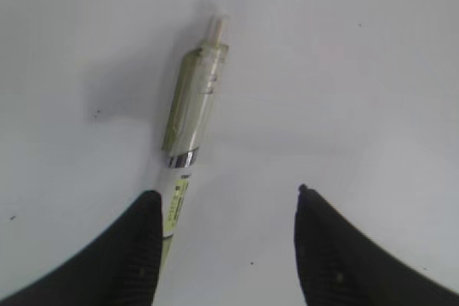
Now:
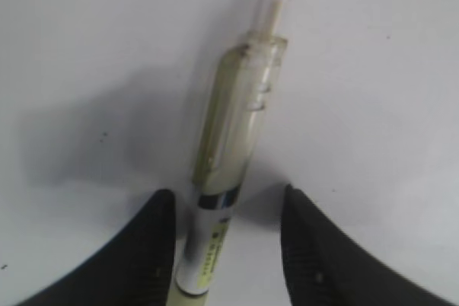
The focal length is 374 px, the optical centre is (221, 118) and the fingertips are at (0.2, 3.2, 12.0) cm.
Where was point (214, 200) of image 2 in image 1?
[178, 160]
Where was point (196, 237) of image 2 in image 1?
[162, 189]
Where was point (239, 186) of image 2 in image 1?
[197, 148]
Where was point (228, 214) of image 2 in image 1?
[189, 171]
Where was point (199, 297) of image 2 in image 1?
[166, 239]
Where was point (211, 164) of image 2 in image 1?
[175, 133]
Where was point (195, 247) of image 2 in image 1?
[162, 198]
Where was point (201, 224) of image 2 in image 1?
[167, 180]
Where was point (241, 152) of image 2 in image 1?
[197, 123]
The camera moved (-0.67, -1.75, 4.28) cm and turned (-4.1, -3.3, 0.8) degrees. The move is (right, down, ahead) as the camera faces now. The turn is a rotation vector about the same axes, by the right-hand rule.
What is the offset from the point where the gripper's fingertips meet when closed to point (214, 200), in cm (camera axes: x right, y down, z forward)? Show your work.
Match in image 1: (178, 160)
Lens distortion: small
Corrected for the turn = (178, 160) rotated by (4.1, 3.3, -0.8) degrees = (200, 133)
Shift in y = 133 - 200 = -67 px
Pixels from centre = 133 - 118 = 15 px
Depth = (focal length * move down - pixels from centre * move ahead) / shift = (374 * (-1.75) - 15 * 4.28) / (-67) = (-654.5 - 64.2) / (-67) = -718.7 / (-67) = 10.7 cm
Right of the camera = (x - centre x) * depth / focal length = (214 - 221) * 10.7 / 374 = -0.2 cm
Down from the camera = (y - centre y) * depth / focal length = (200 - 118) * 10.7 / 374 = 2.3 cm
From the fingertips = (right, down, depth) - fingertips = (-0.2, 2.3, 10.7) - (0.2, 3.2, 12.0) = (-0.4, -0.9, -1.3) cm
Would closing now pinch that exact spot? maybe
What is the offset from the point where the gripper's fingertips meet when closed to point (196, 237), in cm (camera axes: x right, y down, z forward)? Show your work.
Match in image 1: (162, 189)
Lens distortion: small
Corrected for the turn = (162, 189) rotated by (4.1, 3.3, -0.8) degrees = (185, 162)
Shift in y = 162 - 237 = -75 px
Pixels from centre = 162 - 118 = 44 px
Depth = (focal length * move down - pixels from centre * move ahead) / shift = (374 * (-1.75) - 44 * 4.28) / (-75) = (-654.5 - 188.32) / (-75) = -842.82 / (-75) = 11.2 cm
Right of the camera = (x - centre x) * depth / focal length = (196 - 221) * 11.2 / 374 = -0.7 cm
Down from the camera = (y - centre y) * depth / focal length = (237 - 118) * 11.2 / 374 = 3.6 cm
From the fingertips = (right, down, depth) - fingertips = (-0.7, 3.6, 11.2) - (0.2, 3.2, 12.0) = (-0.9, 0.4, -0.8) cm
Would closing now pinch that exact spot? yes
